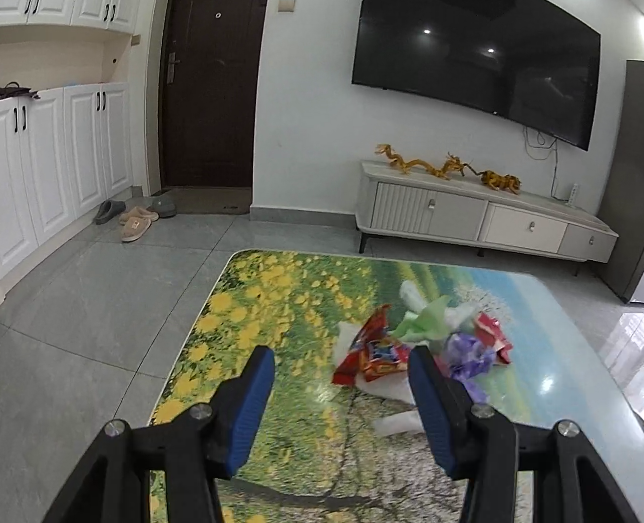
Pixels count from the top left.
### Give me the depth of point x=235, y=236. Give it in meters. Just the number.
1.60

### Point x=471, y=413 or point x=403, y=220: which one is farther away from the camera?
point x=403, y=220

### Compute the depth of point x=605, y=280 in camera coordinates. Give it in meters. Just the number.
1.50

### How far away from the viewer does point x=440, y=144 sit? Give it in meters. Just the number.
1.51

### What's the camera's distance to point x=418, y=151? Give it in meters. Just the number.
1.54

### How far from the camera would you say point x=208, y=55 is? Give it in meters. Just the number.
1.83

